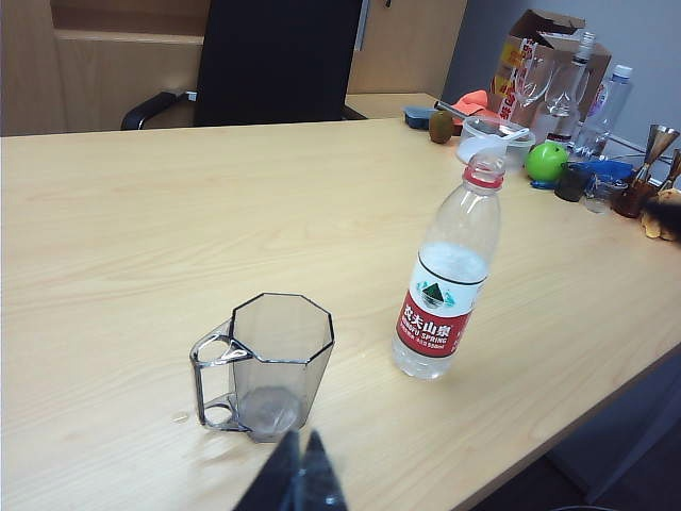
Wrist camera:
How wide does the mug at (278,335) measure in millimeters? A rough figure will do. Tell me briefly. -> In reality, the mug at (278,335) is 95 mm wide.
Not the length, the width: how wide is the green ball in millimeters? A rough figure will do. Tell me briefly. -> The breadth of the green ball is about 69 mm.
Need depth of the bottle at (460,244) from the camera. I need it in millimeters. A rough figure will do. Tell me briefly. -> Looking through the camera, the bottle at (460,244) is about 403 mm away.
